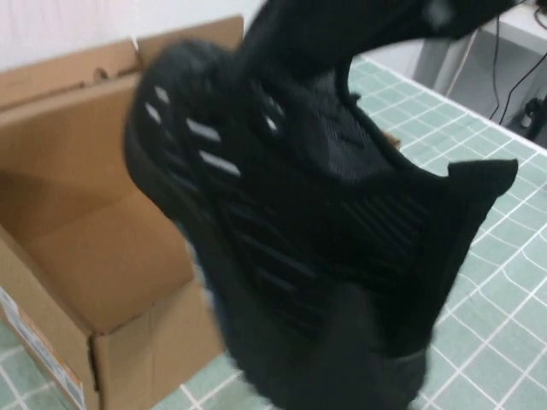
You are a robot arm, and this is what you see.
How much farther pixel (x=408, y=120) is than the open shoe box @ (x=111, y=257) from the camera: 27.4 centimeters.
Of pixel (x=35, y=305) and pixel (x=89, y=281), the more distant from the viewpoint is pixel (x=89, y=281).
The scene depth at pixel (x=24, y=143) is 42.2 centimeters.
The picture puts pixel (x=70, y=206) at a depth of 49.1 centimeters.
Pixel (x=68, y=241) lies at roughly 48.4 centimeters from the camera.
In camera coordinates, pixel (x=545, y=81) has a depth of 123.3 centimeters.
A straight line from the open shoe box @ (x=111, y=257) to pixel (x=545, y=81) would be 115.6 centimeters long.
